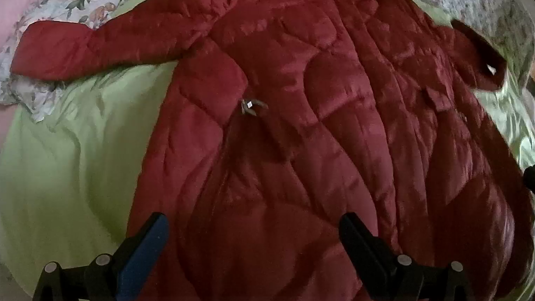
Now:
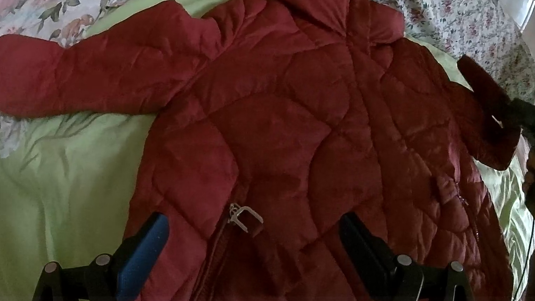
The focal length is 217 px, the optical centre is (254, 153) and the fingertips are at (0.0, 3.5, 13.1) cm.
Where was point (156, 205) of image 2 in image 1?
[182, 104]
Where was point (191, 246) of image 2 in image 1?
[210, 132]
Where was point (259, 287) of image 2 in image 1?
[269, 157]
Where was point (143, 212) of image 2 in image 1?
[171, 109]
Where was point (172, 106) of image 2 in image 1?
[193, 48]
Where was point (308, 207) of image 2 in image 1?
[305, 100]
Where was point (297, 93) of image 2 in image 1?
[291, 29]
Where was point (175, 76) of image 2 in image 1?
[194, 27]
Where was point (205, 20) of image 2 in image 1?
out of view
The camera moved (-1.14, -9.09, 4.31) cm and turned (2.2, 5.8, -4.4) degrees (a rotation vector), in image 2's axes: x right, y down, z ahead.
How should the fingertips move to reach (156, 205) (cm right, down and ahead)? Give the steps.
Same point in image 1: (182, 104)
Lens distortion: too large to triangulate
Estimated depth ≈ 15.8 cm
Right of the camera ≈ -7.8 cm
Down from the camera ≈ 4.2 cm
From the fingertips = (right, down, depth) - fingertips = (-7.8, 4.2, 15.8) - (0.0, 3.5, 13.1) = (-7.8, 0.7, 2.7) cm
If I closed now, would that point be between the fingertips? no
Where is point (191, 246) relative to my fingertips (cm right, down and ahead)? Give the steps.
Same point in image 1: (210, 132)
Lens distortion: too large to triangulate
Estimated depth ≈ 15.2 cm
Right of the camera ≈ -4.9 cm
Down from the camera ≈ 7.3 cm
From the fingertips = (right, down, depth) - fingertips = (-4.9, 7.3, 15.2) - (0.0, 3.5, 13.1) = (-4.9, 3.8, 2.1) cm
If I closed now, would that point be between the fingertips? no
